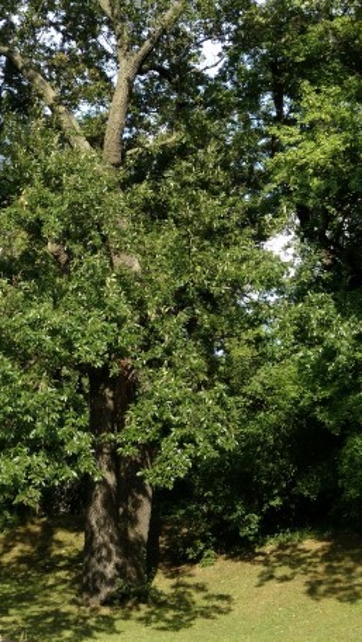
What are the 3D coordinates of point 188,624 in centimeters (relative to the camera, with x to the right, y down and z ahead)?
(10, 536, 1711)

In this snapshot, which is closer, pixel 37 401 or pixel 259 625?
pixel 37 401

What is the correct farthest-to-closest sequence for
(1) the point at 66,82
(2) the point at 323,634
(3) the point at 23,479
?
(1) the point at 66,82, (2) the point at 323,634, (3) the point at 23,479

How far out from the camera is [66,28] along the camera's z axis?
1984cm

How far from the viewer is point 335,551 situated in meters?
20.5

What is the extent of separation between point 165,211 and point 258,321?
289 cm

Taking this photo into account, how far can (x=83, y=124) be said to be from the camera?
63.4 ft

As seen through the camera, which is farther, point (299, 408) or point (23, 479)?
point (299, 408)

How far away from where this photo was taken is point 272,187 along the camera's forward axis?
63.3 ft

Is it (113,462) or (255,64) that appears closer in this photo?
(113,462)

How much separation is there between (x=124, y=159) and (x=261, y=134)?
377 cm

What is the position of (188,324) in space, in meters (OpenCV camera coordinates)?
(0.13, 0.05, 17.27)

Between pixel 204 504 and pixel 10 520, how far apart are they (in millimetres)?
6614

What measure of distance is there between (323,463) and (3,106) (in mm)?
10411

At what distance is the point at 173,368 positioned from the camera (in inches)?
589

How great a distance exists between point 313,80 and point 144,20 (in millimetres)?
4328

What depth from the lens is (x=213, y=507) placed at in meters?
22.2

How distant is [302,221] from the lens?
833 inches

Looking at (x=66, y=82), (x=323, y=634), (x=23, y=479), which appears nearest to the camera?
(x=23, y=479)

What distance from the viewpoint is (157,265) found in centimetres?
1538

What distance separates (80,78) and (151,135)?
1.98 meters

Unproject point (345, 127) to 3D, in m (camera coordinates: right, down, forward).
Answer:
(3.34, -3.92, 18.56)

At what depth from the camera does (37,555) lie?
2397 cm
